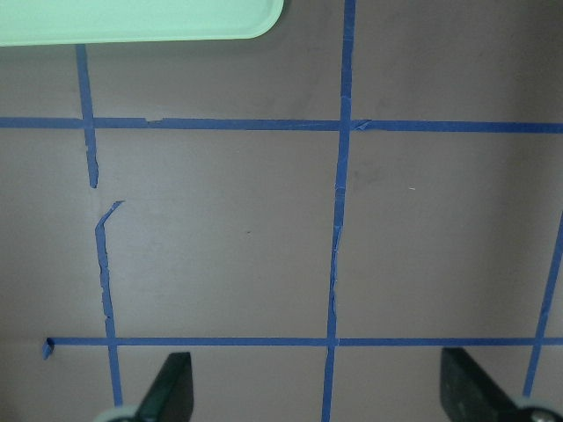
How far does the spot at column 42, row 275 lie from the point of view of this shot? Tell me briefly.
The depth of the spot at column 42, row 275 is 0.429 m.

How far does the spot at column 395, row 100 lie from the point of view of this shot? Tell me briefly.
The depth of the spot at column 395, row 100 is 0.387 m.

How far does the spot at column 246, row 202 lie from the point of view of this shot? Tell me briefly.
The depth of the spot at column 246, row 202 is 0.412 m.

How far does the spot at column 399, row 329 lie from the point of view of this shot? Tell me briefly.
The depth of the spot at column 399, row 329 is 0.458 m.

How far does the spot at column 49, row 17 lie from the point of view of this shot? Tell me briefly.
The depth of the spot at column 49, row 17 is 0.359 m.

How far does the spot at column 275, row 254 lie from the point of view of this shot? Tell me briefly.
The depth of the spot at column 275, row 254 is 0.429 m.

